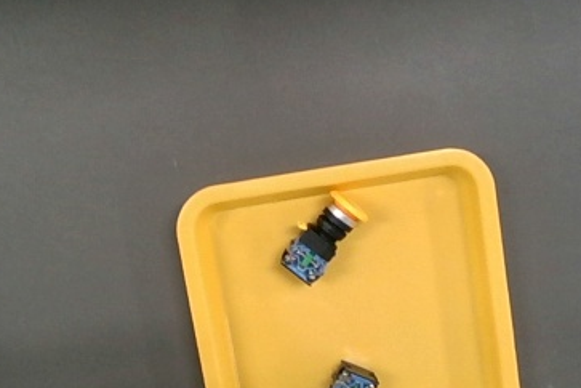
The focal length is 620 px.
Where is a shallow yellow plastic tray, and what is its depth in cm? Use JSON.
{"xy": [407, 305], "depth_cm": 54.6}
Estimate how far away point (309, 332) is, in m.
0.549
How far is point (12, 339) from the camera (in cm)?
55.1
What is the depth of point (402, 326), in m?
0.548
